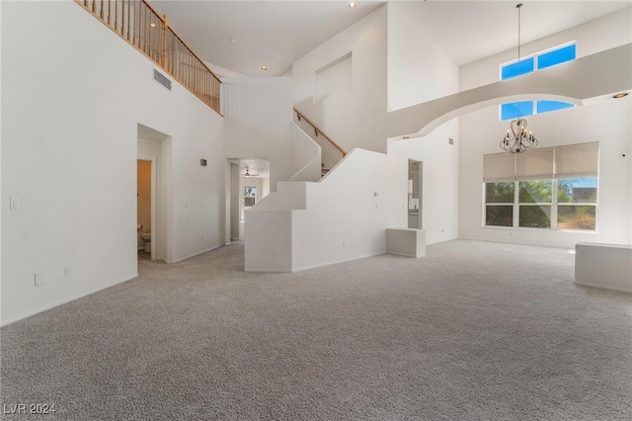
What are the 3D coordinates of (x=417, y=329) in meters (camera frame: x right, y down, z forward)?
(0.98, 1.15, 2.65)

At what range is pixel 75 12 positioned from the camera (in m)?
3.41

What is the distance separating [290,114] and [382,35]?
3.09 meters

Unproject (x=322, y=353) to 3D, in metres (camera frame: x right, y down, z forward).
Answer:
(0.05, 1.15, 2.21)

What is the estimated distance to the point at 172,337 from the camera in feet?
8.09

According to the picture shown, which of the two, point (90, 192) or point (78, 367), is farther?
point (90, 192)

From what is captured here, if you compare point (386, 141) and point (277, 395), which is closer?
point (277, 395)

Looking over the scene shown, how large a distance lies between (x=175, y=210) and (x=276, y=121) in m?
3.84

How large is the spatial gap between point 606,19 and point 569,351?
363 inches

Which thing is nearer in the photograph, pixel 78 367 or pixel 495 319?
pixel 78 367

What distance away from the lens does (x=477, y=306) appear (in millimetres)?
3266

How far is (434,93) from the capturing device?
28.0ft

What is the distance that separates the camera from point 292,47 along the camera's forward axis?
349 inches

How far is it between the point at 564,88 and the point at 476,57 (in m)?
5.51

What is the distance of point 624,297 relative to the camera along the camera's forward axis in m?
3.61

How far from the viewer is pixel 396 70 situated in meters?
7.03

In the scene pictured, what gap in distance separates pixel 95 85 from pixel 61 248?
2201 mm

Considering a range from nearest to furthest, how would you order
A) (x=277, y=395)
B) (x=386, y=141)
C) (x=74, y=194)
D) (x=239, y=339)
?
(x=277, y=395)
(x=239, y=339)
(x=74, y=194)
(x=386, y=141)

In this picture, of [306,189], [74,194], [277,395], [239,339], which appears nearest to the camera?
[277,395]

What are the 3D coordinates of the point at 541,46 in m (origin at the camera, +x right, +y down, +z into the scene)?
(6.56, -4.75, 7.96)

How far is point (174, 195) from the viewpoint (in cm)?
570

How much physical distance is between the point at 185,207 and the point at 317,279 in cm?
358

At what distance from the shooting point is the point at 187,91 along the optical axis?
19.7 ft
